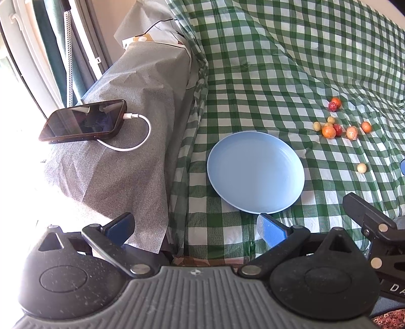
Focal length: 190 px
Using depth, how far is the black phone at 84,124 from the empty light blue plate at 255,174 (centimeters)?
=> 32.5cm.
distance camera the grey covered armrest at 128,155
(Unit: centimeters)
=> 25.2cm.
Nearer to camera: the spot at pixel 173,188, or the green checked cloth at 253,76?
=> The spot at pixel 173,188.
how far away is the spot at pixel 268,194 from the camera in this shot
(Unit: centimeters)
=> 33.8cm.
Work out how far the spot at pixel 288,164 is from the camera's viewpoint. (Unit: centimeters)
=> 36.6cm.
If you measured from the camera, would the empty light blue plate at 255,174 or the black phone at 84,124 be closer?
=> The black phone.
In three-dimensional space, how far apart are the grey covered armrest at 128,155 and the green checked cloth at 253,76 (centimeters)?
=> 52.7cm.
What's the camera depth reading for the spot at pixel 298,301 (centimeters)?
=> 3.9cm.
